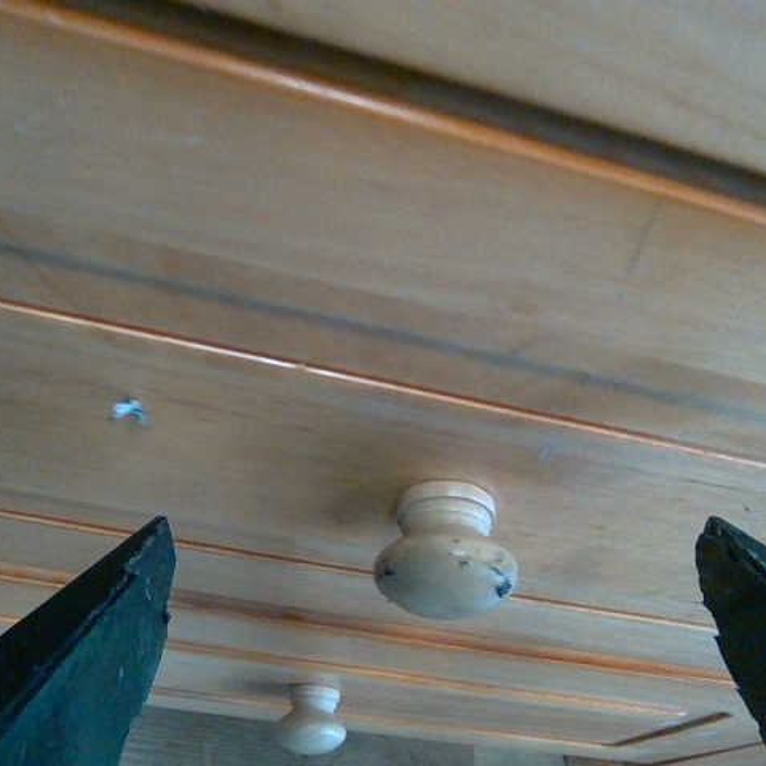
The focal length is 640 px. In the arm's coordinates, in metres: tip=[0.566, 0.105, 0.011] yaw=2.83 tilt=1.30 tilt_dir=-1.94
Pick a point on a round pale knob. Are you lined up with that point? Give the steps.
Round pale knob: pixel (310, 730)
Where the gripper would land if it went straight down: (418, 542)
Gap right in the image ≈ 0.004 m
Gap up in the image ≈ 0.015 m, ignoring height (the point only appears below the landing spot because of the viewpoint)
Image right, in the arm's axes = (cos(yaw), sin(yaw)) = (cos(2.83), sin(2.83)) = (-0.952, 0.307)
Image up, in the arm's axes = (-sin(yaw), cos(yaw)) = (-0.307, -0.952)
Move = gap right × image right + gap up × image up = 0.004 × (-0.952, 0.307) + 0.015 × (-0.307, -0.952) = (-0.008, -0.013) m
Target = tip + move = (0.566, 0.105) + (-0.008, -0.013) = (0.558, 0.092) m
Distance to move = √((-0.008)² + (-0.013)²) = 0.015 m
Lined up (within 0.02 m)? 0.015 < 0.02, so yes
